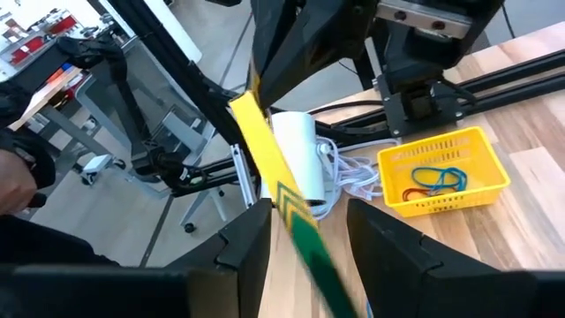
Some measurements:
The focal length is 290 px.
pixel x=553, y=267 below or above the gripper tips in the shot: below
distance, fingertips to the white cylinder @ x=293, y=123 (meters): 0.37
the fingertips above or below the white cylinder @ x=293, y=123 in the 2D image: below
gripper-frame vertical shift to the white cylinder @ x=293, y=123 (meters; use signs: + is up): -0.05
